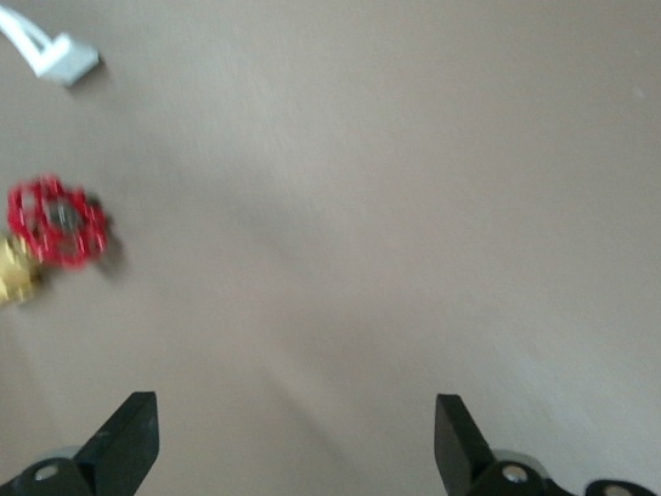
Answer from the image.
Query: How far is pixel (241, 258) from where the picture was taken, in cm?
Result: Roughly 26.7 centimetres.
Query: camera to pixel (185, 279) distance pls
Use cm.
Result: I'd estimate 26.8 centimetres.
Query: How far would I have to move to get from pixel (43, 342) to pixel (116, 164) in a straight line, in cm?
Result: ~11.3 centimetres
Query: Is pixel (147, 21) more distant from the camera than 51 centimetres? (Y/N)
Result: N
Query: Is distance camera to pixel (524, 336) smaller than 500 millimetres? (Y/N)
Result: Y
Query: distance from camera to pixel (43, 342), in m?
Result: Somewhere near 0.273 metres.
